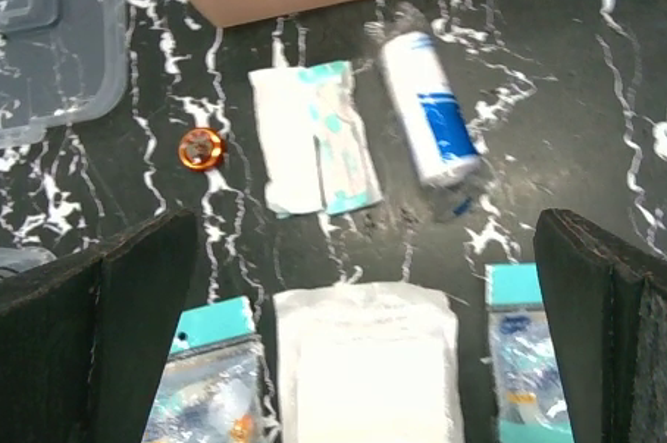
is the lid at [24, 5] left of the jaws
Yes
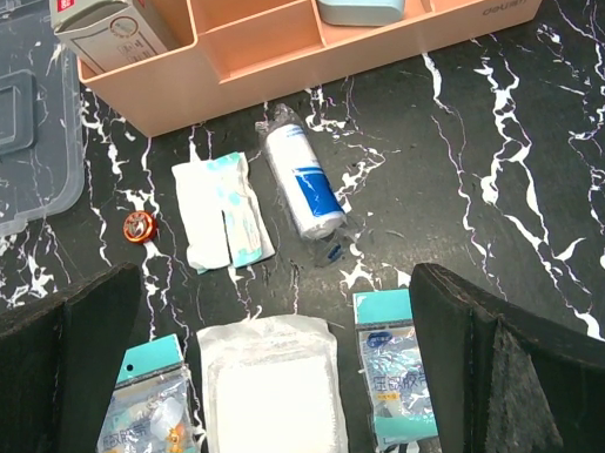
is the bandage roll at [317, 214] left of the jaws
No
